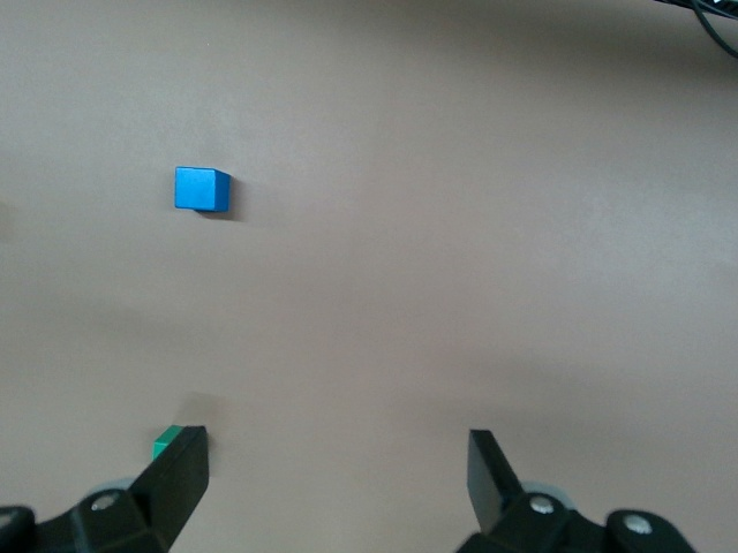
Straight-line range from the fingertips to the blue block: 44.3 centimetres.
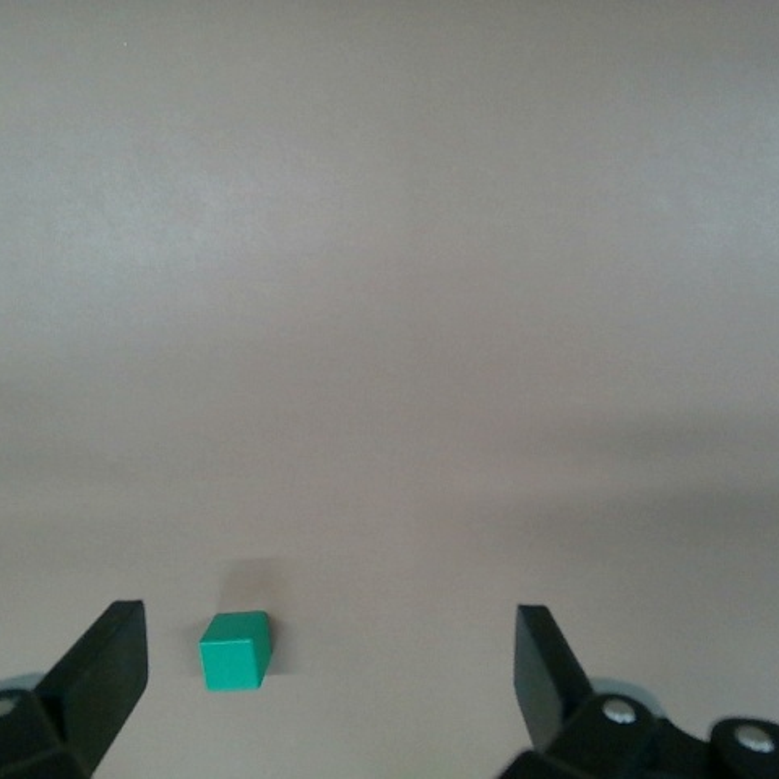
Straight-line range from the fingertips to the green cube: 42.9 centimetres.
